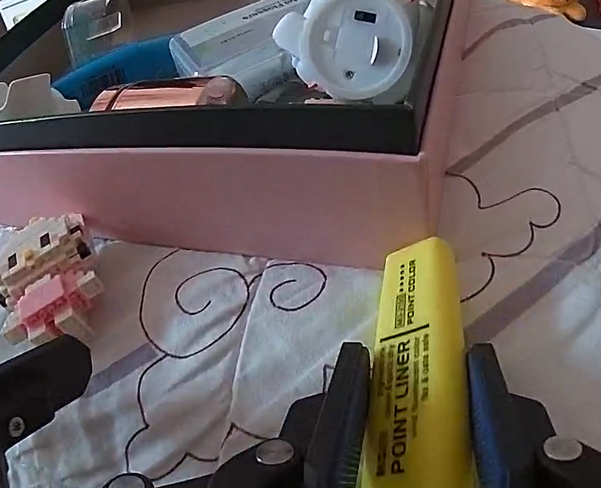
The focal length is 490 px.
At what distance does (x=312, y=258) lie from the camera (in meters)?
0.158

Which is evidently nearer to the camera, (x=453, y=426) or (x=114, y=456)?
(x=453, y=426)

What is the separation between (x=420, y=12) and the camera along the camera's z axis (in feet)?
0.507

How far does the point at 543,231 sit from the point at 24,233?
18.8 centimetres

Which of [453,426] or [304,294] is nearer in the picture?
[453,426]

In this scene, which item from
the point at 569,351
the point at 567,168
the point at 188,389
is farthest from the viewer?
the point at 567,168

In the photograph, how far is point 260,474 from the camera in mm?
73

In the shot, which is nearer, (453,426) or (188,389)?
(453,426)

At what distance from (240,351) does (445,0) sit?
136 millimetres

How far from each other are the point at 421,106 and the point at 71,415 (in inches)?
5.52

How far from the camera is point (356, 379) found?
0.099 meters

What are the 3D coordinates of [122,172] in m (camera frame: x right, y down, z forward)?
(-0.060, -0.023, 0.156)

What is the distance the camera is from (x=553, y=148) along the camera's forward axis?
16.9 centimetres

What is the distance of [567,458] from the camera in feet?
0.211

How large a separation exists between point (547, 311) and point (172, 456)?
11.5 cm

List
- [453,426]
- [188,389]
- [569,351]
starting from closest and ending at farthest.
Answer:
1. [453,426]
2. [569,351]
3. [188,389]

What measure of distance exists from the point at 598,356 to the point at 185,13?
0.349m

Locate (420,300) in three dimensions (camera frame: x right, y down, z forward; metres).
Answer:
(0.029, 0.014, 0.119)

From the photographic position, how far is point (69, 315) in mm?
152

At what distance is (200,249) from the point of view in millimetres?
176

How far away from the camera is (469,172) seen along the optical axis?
0.561ft

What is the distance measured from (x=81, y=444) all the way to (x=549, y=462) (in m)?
0.132

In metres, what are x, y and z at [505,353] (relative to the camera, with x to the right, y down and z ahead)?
(0.054, 0.030, 0.123)
